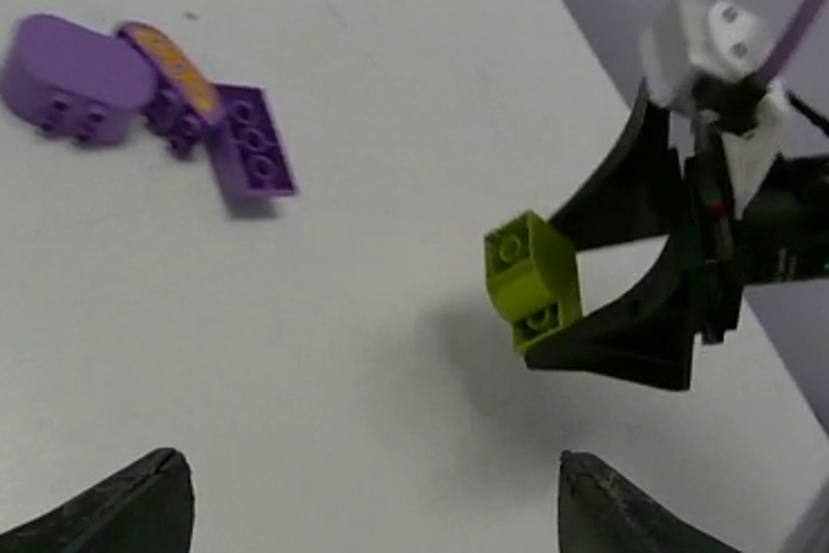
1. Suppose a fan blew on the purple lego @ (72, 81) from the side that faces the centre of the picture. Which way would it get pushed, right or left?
Left
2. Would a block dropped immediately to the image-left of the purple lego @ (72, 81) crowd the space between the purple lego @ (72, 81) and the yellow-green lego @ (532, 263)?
No
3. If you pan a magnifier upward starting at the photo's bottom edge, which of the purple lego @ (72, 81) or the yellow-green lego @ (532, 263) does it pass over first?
The yellow-green lego
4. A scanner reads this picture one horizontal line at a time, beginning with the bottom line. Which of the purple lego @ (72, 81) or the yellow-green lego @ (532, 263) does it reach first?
The yellow-green lego
